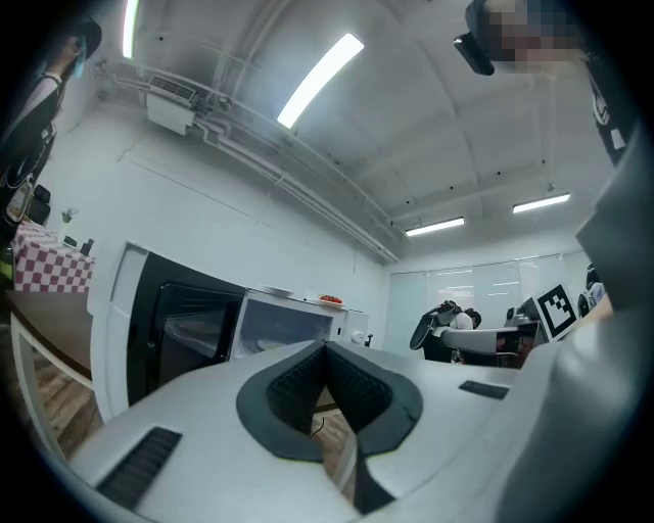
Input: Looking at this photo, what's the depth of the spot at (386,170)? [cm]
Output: The depth is 273 cm.
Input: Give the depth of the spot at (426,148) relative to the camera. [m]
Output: About 2.08 m from the camera.
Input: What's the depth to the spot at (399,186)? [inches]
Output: 120 in, roughly.
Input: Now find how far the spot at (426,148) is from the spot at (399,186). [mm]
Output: That's roughly 1027 mm.
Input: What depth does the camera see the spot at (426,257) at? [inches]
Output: Roughly 144 in.
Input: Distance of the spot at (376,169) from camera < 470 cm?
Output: Yes.
